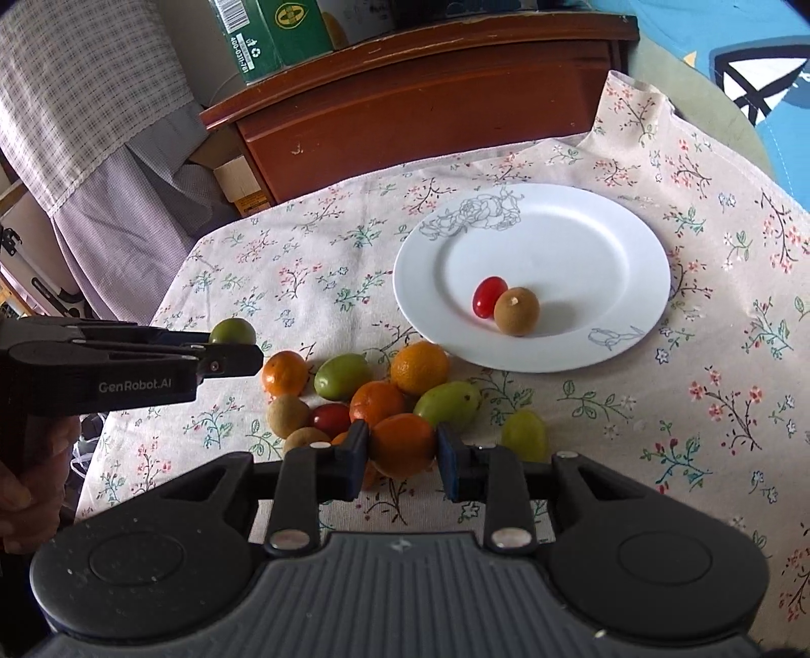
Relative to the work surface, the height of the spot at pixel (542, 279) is zero millimetres.
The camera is one hundred eighty-eight millimetres above the work surface.
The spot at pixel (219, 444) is zero millimetres above the work surface.
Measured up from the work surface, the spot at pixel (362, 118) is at eighty-one millimetres.
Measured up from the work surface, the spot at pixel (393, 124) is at sixty-three millimetres.
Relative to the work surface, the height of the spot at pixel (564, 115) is forty-four millimetres.
